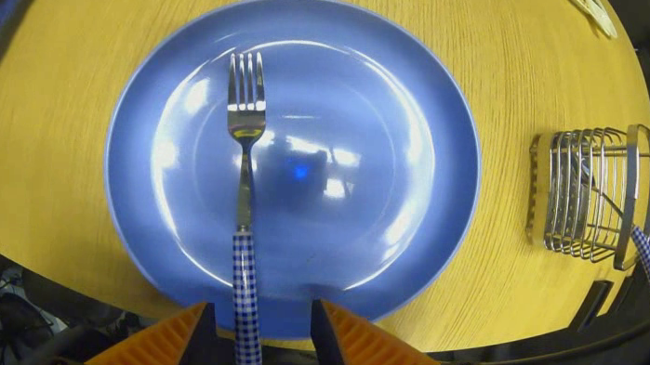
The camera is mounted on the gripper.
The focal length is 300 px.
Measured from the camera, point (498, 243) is 0.213 m away.
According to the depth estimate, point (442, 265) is 0.163 m from the camera.
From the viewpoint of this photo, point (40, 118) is 0.146 m away.
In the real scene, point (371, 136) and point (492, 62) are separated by 0.139 m, point to point.
